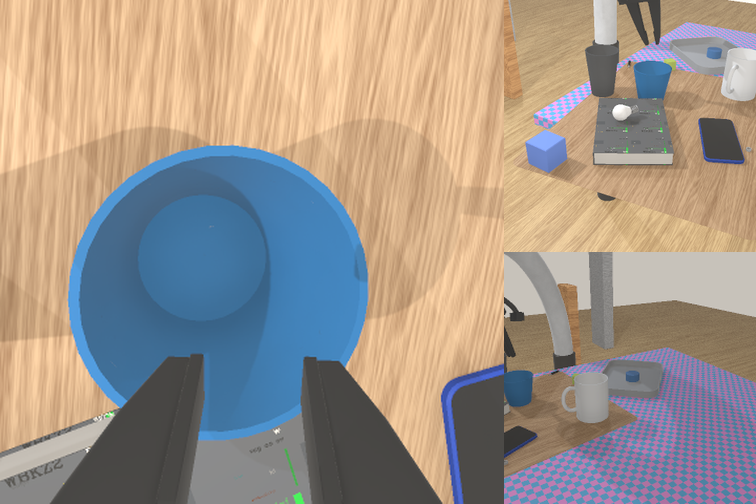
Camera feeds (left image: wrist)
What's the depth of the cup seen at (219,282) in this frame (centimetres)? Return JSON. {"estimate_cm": 22.6}
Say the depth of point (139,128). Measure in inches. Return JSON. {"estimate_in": 8.4}
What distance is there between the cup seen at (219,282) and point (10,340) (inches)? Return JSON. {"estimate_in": 3.7}
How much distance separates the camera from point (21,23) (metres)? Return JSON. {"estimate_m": 0.198}
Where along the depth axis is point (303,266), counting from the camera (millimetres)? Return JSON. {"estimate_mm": 192}
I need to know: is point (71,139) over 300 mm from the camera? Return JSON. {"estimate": false}
